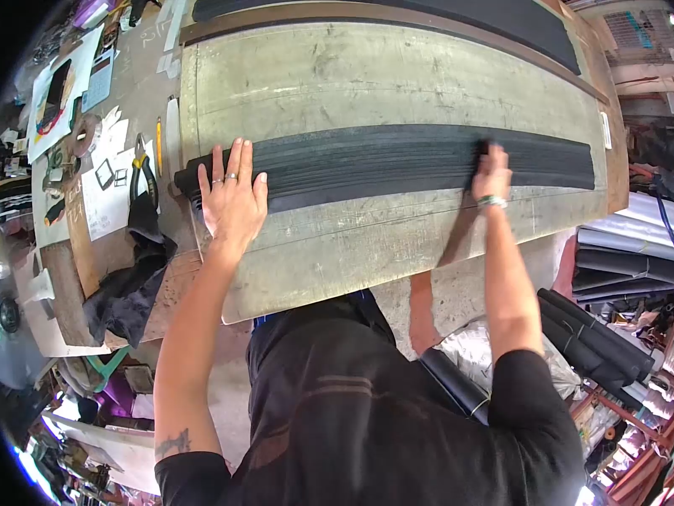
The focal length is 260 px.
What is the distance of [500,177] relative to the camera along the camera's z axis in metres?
0.453

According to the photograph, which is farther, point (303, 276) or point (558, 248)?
point (558, 248)

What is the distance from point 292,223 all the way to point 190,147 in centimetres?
23.7

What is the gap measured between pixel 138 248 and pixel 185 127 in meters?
0.229

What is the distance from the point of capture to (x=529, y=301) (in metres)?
0.306

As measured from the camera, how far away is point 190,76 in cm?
34.3

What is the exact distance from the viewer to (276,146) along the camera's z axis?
405 millimetres

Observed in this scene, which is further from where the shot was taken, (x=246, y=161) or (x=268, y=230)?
(x=268, y=230)

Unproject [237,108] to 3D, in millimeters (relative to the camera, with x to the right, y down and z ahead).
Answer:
(-181, -252, 379)

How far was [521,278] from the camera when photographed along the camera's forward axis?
331 mm

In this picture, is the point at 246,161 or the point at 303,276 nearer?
the point at 246,161

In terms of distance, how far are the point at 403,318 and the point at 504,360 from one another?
4.235 feet

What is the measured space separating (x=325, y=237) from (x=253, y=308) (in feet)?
0.617

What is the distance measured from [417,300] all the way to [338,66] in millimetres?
1396

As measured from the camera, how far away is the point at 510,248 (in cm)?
36.9

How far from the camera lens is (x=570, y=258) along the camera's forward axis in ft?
6.010

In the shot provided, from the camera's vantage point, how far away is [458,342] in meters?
1.527

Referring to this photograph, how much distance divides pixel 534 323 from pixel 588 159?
2.877 feet

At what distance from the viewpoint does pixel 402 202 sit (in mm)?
477

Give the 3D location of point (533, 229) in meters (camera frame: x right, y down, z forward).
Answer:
(0.547, -0.073, 0.570)

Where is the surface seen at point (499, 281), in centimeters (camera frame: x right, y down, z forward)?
(25.9, 4.4, 35.6)
